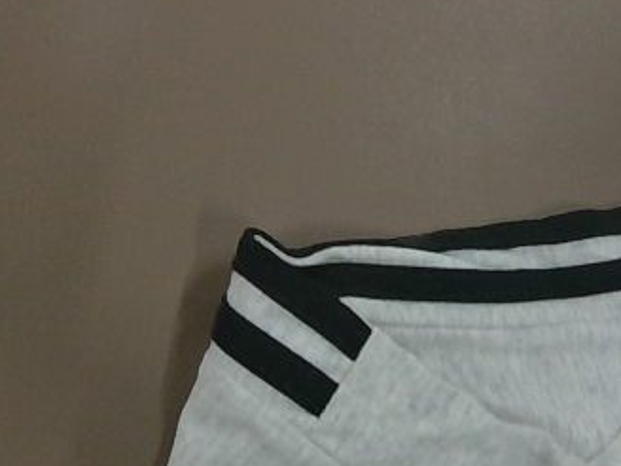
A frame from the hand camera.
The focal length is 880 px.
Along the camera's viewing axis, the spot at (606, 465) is 30.1 centimeters out.
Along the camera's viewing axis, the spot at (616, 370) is 31.5 centimeters out.
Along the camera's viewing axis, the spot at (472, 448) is 28.7 centimeters out.
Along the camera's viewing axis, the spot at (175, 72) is 30.1 centimeters out.
